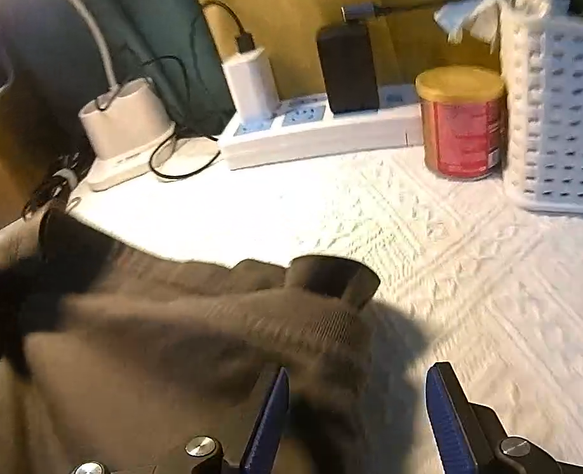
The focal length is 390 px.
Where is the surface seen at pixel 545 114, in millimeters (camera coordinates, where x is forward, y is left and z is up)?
(154, -120, 64)

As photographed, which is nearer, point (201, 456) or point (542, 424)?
point (201, 456)

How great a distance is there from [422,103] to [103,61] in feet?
1.08

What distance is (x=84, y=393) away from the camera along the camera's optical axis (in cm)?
14.3

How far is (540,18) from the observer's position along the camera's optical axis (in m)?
0.13

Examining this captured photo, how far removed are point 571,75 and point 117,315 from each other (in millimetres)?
236

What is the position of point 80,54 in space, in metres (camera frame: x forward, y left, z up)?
(0.347, 0.237, 0.199)

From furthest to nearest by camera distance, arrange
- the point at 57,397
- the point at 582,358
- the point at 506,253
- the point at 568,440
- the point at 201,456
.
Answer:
the point at 506,253 > the point at 57,397 > the point at 582,358 > the point at 568,440 > the point at 201,456

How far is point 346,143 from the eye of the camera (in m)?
0.28

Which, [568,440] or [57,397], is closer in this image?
[568,440]

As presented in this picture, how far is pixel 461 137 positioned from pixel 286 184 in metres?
0.13

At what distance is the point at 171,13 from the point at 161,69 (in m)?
0.07

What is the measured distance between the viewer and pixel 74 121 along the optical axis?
1.401ft

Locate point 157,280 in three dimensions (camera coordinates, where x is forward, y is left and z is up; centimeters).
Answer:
(21.0, 7.6, -2.3)

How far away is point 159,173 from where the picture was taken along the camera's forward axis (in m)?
0.35

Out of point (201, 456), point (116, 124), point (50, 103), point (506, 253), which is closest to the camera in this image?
point (201, 456)

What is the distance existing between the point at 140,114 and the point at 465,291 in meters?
0.35

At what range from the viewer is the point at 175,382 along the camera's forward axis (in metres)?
0.14

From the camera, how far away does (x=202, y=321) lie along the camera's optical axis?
14.8 centimetres

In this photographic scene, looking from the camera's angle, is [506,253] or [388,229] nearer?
[506,253]

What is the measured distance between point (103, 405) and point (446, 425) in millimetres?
132

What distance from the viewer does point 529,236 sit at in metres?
0.18

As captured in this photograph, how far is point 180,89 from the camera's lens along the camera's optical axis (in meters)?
0.38
